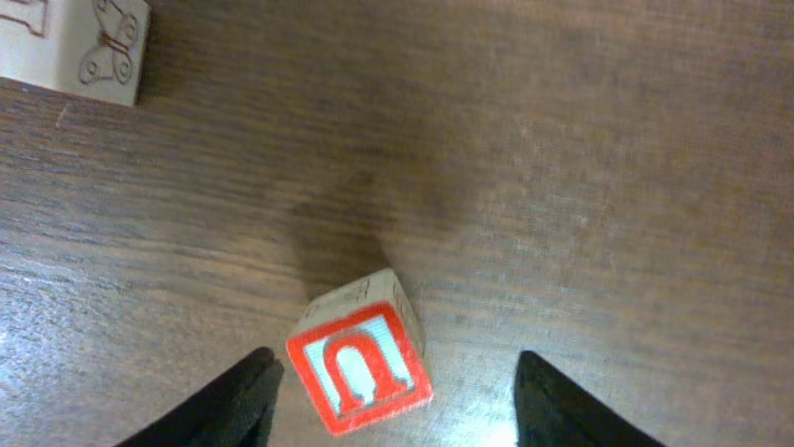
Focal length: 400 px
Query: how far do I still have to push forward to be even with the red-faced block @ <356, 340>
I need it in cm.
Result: 1.4 cm.
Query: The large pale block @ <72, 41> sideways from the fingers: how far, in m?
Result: 0.076 m to the left.
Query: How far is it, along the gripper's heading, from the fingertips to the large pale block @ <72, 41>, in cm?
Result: 3.2 cm.
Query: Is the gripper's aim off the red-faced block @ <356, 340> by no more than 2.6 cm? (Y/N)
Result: Y.
